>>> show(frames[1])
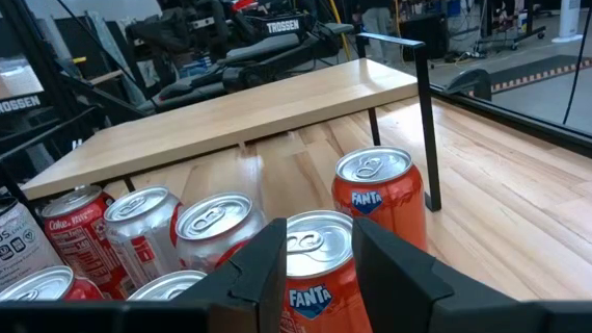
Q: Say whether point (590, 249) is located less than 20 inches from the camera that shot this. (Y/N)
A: Y
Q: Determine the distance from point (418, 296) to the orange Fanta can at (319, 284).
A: 4.0 inches
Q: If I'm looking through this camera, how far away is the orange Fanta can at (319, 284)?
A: 6.3 inches
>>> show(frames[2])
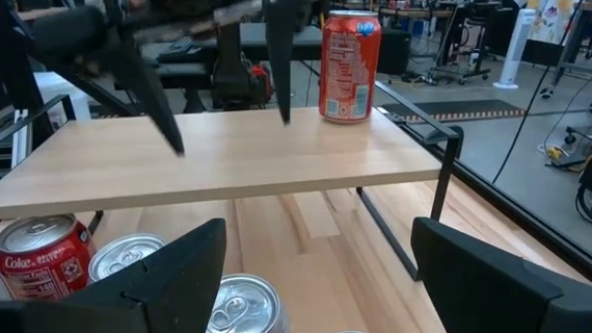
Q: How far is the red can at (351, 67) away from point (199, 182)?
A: 8.1 inches
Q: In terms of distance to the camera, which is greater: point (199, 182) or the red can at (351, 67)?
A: The red can at (351, 67)
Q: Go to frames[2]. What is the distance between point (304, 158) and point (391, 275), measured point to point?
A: 7.0 inches
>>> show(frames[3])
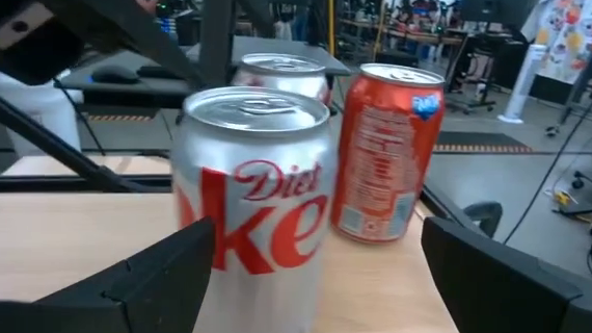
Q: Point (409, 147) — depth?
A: 8.3 inches
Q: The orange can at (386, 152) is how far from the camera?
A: 8.4 inches
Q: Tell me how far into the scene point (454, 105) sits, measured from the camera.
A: 169.9 inches
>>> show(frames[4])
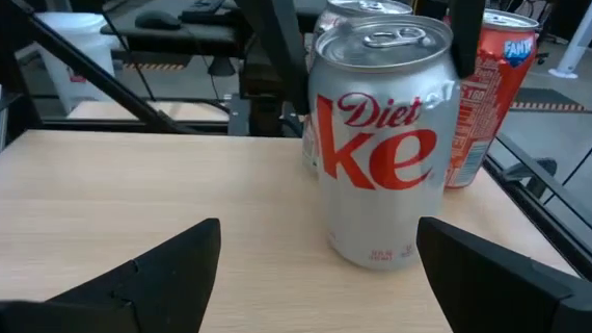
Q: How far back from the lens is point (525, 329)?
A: 2.5 inches
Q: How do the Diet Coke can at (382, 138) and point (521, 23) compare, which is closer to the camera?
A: The Diet Coke can at (382, 138)
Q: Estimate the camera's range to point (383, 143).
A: 5.2 inches
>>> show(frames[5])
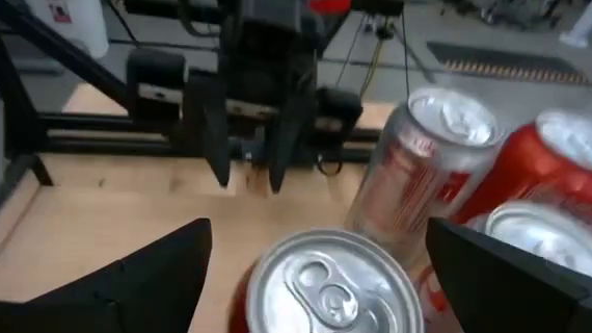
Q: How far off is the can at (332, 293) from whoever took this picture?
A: 5.2 inches
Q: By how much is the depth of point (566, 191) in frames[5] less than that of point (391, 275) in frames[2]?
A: 8.3 inches
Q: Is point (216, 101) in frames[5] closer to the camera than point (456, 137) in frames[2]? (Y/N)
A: Y
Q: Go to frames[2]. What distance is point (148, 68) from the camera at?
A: 8.8 inches
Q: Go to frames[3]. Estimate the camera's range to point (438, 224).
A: 3.9 inches
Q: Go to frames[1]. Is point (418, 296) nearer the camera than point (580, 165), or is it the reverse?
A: Point (418, 296)
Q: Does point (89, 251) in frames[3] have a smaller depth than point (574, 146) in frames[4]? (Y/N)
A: Y
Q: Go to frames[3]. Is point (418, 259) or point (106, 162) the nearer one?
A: Point (418, 259)
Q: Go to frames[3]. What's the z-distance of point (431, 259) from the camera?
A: 4.0 inches
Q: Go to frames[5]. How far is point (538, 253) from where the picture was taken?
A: 4.9 inches
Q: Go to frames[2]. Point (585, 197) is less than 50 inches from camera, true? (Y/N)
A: N
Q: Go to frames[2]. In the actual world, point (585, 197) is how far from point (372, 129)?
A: 89.9 inches
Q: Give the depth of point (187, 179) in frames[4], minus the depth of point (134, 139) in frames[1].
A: -5.0 inches
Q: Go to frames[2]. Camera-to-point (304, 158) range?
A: 13.2 inches
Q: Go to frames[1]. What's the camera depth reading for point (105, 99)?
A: 25.9 inches
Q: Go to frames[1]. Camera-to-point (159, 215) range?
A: 10.5 inches
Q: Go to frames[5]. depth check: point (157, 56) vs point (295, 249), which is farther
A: Point (157, 56)
